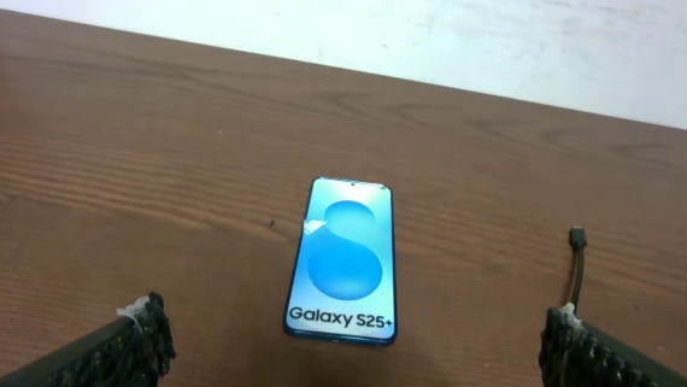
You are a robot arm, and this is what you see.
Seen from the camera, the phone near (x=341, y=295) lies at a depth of 27.1cm.
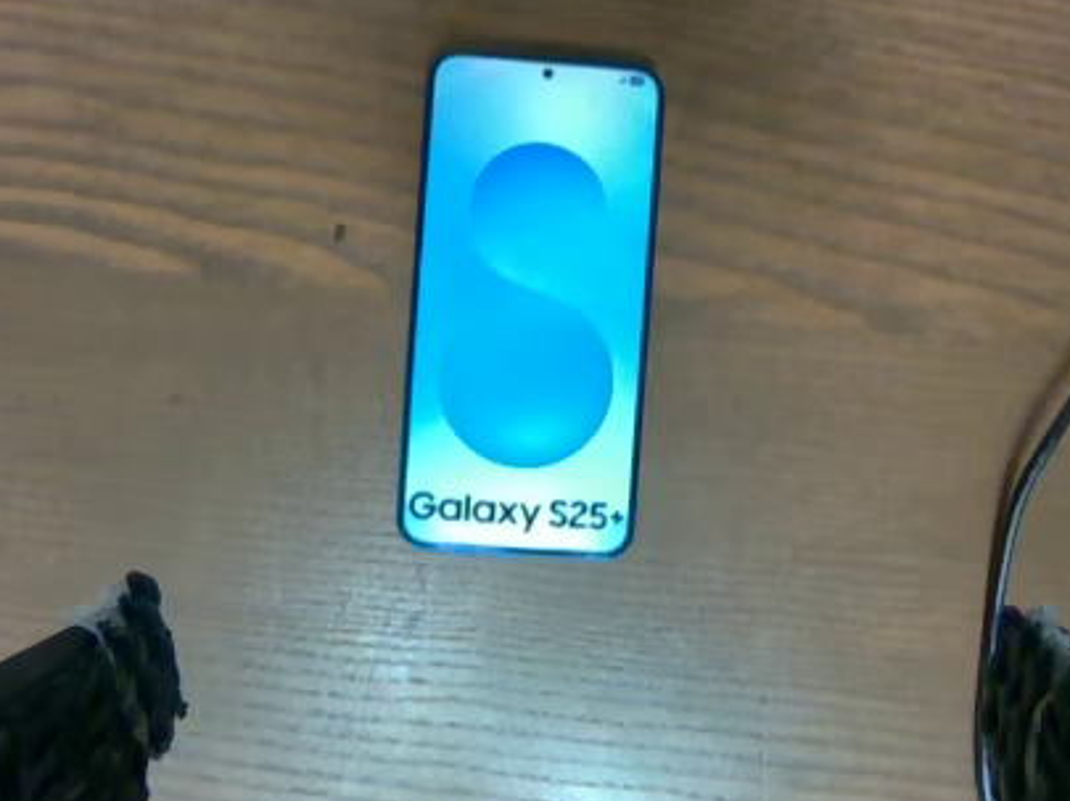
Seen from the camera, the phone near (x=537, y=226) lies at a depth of 27.2cm.
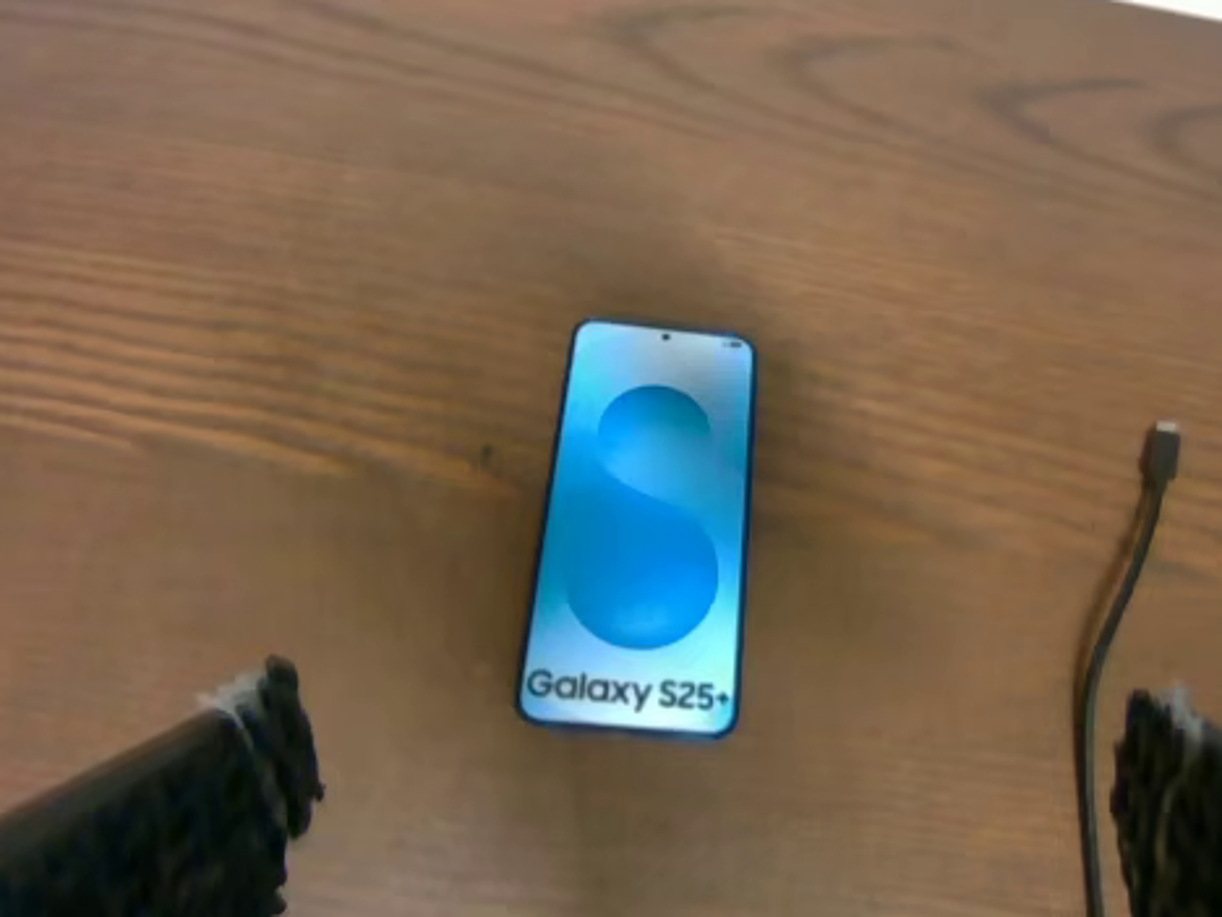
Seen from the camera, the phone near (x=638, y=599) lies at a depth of 29.9cm.
